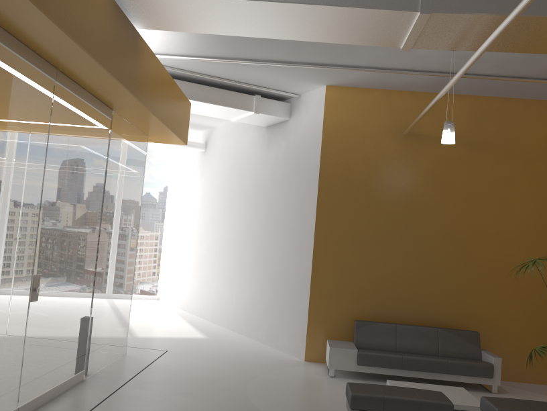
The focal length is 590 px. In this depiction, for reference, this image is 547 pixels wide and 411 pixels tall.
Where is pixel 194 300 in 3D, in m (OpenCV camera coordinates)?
(-1.90, 2.27, 14.23)

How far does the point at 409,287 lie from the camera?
376 inches

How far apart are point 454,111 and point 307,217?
9.66 ft

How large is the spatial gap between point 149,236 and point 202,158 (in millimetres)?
3214

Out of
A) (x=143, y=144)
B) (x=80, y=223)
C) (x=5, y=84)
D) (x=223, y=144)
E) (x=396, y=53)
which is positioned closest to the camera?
(x=5, y=84)

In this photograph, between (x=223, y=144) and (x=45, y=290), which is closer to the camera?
(x=45, y=290)

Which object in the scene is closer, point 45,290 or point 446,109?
point 45,290

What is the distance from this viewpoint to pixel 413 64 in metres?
8.43

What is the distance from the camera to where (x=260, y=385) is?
7656 mm

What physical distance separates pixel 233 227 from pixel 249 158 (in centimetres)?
153

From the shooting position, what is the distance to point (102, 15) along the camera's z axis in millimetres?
5341

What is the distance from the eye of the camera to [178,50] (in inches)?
339

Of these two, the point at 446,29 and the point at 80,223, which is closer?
the point at 446,29

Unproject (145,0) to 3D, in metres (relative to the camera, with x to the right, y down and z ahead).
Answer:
(-1.25, -1.99, 5.73)

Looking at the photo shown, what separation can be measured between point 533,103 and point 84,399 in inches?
315

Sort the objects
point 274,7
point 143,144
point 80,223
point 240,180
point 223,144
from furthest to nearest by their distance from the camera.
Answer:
point 223,144
point 240,180
point 143,144
point 80,223
point 274,7

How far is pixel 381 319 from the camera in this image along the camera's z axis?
376 inches

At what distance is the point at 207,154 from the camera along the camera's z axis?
14.5 m

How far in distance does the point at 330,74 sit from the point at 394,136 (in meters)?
1.50

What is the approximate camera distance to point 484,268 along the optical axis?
9523 millimetres

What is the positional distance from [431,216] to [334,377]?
119 inches

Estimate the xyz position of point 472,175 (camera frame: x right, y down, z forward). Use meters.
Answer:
(3.21, -0.48, 9.64)

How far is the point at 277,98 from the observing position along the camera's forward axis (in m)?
11.0
